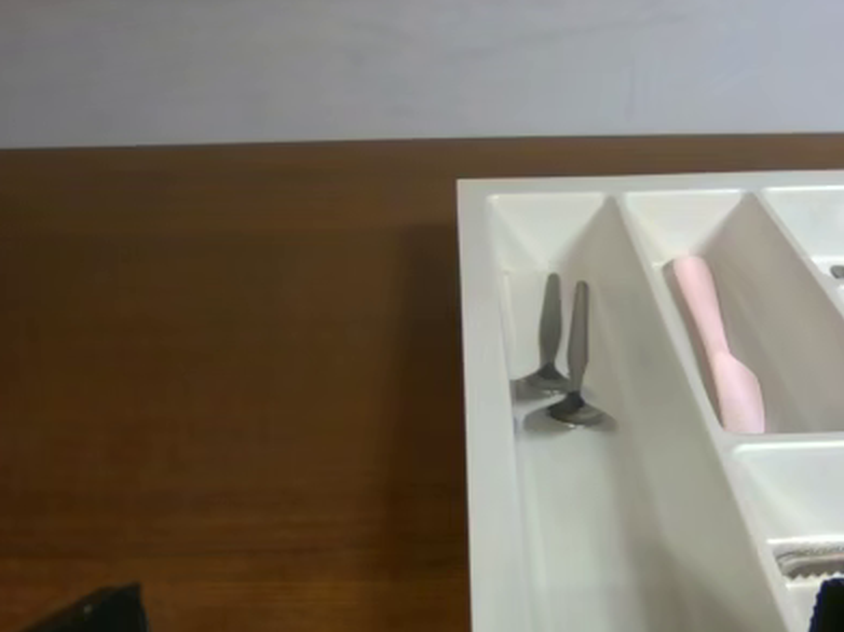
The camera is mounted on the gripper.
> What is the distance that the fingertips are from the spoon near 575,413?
Roughly 24.1 cm
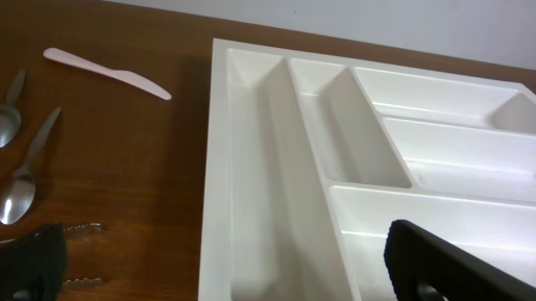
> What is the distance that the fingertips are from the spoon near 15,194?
Roughly 22.6 cm
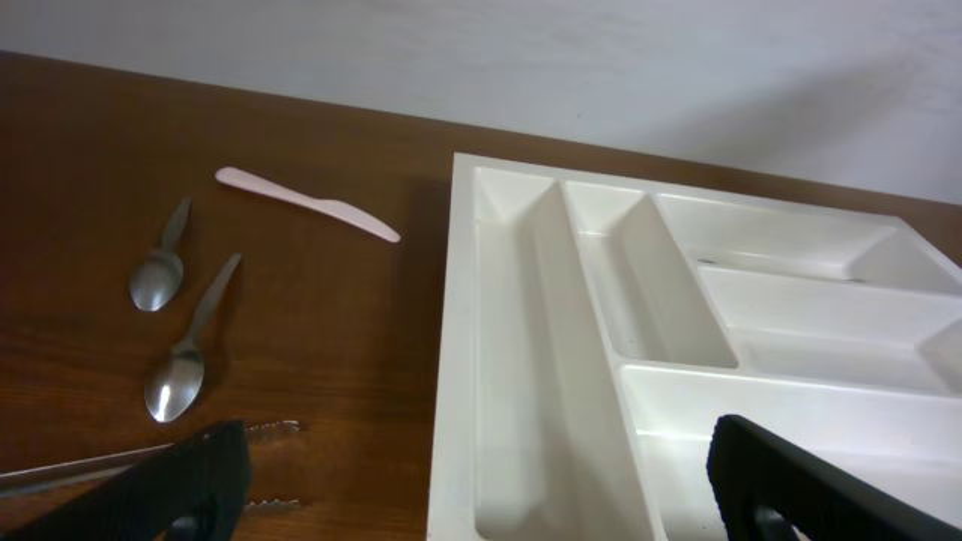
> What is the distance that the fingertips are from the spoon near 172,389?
Roughly 22.4 cm
